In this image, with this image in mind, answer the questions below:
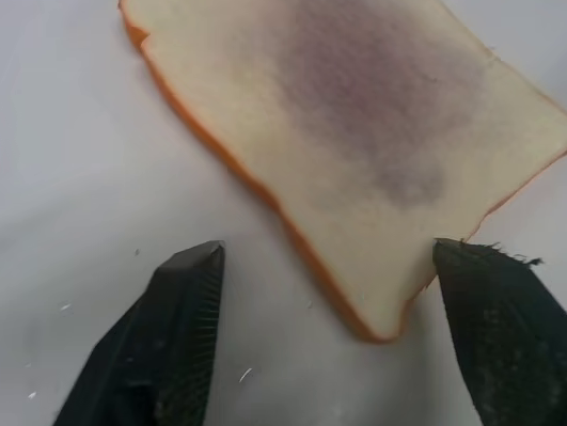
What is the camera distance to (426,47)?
13.3 cm

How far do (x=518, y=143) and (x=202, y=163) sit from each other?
0.301 feet

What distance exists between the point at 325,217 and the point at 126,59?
2.97 inches

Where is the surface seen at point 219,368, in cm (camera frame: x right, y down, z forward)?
(-1.4, 3.5, 9.3)

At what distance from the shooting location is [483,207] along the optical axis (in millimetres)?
109

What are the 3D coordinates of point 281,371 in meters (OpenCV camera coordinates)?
(-0.001, 0.036, 0.096)

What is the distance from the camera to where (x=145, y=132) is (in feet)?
0.38

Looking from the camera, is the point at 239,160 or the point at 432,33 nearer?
the point at 239,160

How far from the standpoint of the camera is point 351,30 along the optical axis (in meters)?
0.13

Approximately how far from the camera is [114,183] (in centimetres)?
10.9

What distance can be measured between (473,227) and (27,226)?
0.11 m

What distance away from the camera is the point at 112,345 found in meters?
0.07

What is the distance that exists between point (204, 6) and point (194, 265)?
3.17 inches

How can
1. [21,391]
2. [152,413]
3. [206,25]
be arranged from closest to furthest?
[152,413] → [21,391] → [206,25]

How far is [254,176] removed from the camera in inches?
4.06

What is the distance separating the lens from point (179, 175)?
0.11 metres

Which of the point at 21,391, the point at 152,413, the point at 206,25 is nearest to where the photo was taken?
the point at 152,413

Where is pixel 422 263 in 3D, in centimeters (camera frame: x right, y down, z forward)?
(3.3, 1.2, 10.0)

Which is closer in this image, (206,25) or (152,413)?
(152,413)

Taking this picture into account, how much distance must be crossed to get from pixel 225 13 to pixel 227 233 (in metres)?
0.07

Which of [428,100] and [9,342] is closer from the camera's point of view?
[9,342]

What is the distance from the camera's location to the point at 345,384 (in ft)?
0.32
